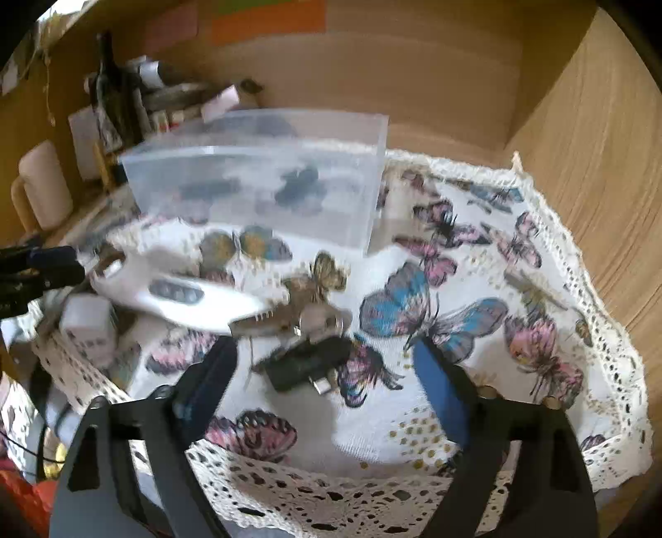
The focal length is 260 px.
the butterfly cloth seen at (517, 311) to the black adapter seen at (306, 364) dist (metres): 0.138
real distance the surface at (311, 459) to the surface at (403, 425) (metres): 0.046
measured depth of the black adapter seen at (306, 364) (metres): 0.125
